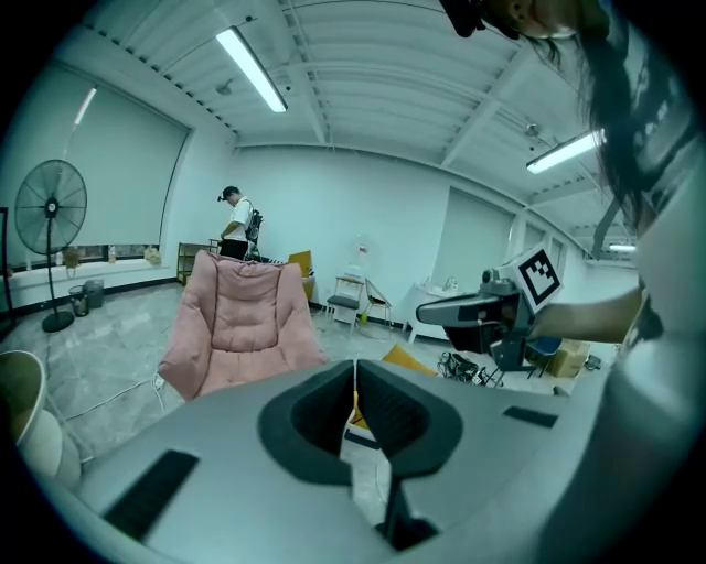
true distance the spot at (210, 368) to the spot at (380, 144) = 3.09 metres
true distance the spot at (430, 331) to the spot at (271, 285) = 2.07 metres
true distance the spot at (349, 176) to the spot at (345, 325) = 2.29 metres
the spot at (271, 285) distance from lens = 0.96 metres
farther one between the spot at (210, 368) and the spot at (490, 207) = the spot at (490, 207)
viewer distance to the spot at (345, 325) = 2.32 metres
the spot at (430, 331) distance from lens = 2.12 metres
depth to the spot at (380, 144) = 2.12 metres
